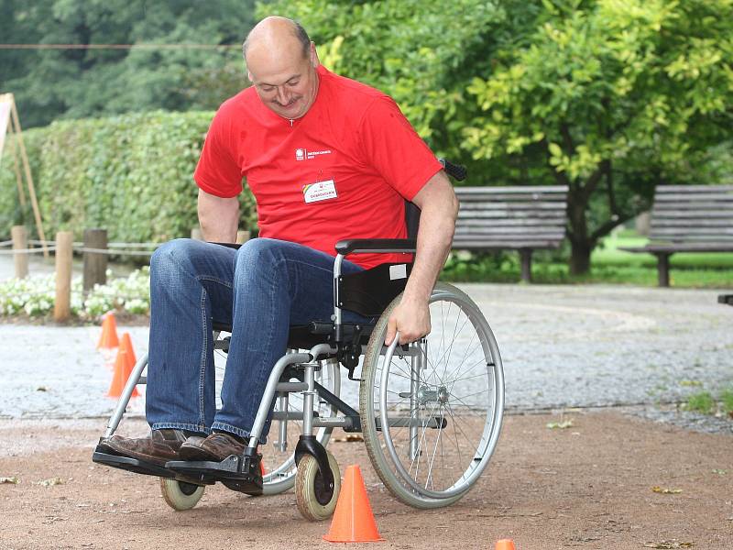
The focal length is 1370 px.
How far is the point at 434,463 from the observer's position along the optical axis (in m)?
4.93

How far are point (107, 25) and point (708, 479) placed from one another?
3227cm

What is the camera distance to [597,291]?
46.9ft

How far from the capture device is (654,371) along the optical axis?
306 inches

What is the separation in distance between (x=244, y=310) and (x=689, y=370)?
15.1 feet

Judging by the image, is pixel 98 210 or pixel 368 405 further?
pixel 98 210

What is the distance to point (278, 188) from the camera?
13.9 feet

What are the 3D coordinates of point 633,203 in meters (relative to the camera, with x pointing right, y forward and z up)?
(3.76, 19.25, 1.01)

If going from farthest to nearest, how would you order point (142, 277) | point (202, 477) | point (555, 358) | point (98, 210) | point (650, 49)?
point (98, 210), point (650, 49), point (142, 277), point (555, 358), point (202, 477)

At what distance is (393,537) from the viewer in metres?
3.72

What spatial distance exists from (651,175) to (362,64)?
14.5ft

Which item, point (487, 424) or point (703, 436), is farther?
point (703, 436)

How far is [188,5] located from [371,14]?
19.8 metres

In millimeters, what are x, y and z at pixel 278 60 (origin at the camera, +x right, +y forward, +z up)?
(-256, 4004, 629)

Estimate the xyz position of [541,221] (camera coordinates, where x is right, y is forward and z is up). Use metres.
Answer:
(2.03, 15.95, 0.62)

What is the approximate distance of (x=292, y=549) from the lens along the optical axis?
354 cm

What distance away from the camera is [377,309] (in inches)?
163

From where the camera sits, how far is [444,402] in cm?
428

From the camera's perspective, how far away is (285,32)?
4.02m

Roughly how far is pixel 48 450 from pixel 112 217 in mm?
13218

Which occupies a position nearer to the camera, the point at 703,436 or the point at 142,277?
the point at 703,436

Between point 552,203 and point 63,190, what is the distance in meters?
7.86

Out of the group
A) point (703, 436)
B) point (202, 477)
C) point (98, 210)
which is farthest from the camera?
point (98, 210)
